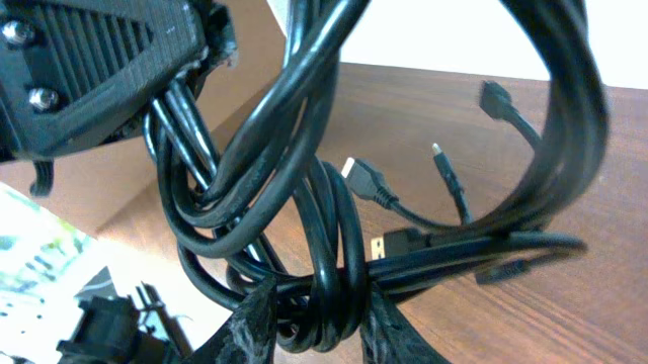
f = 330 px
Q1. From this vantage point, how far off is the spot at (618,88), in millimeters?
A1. 511 mm

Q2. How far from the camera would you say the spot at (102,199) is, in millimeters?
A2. 868 mm

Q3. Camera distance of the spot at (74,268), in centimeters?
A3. 230 cm

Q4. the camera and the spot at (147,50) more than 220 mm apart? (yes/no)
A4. No

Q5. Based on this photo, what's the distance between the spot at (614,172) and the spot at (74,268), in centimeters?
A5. 290 cm

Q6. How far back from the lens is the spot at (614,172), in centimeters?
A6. 43 cm

